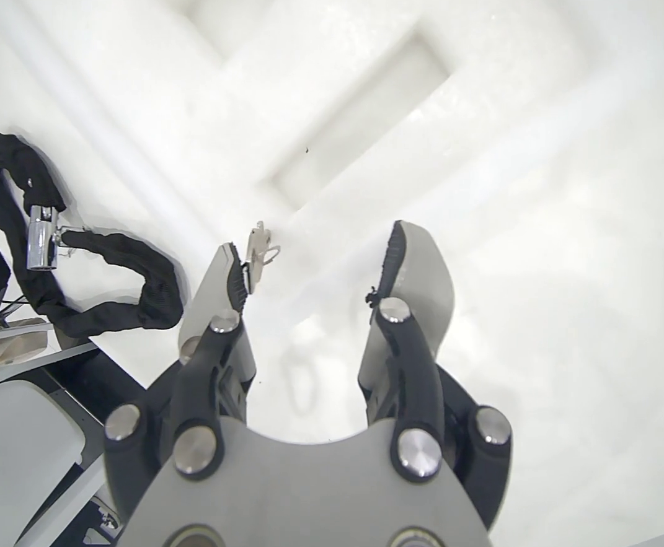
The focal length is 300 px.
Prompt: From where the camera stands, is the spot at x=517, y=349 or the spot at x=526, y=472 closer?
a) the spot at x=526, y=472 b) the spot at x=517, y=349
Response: b

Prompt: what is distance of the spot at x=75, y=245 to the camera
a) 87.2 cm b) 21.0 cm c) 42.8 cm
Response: b

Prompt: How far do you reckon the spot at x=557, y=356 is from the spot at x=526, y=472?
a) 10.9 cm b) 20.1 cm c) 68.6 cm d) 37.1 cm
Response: a

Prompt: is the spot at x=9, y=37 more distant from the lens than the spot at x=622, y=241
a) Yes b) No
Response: a

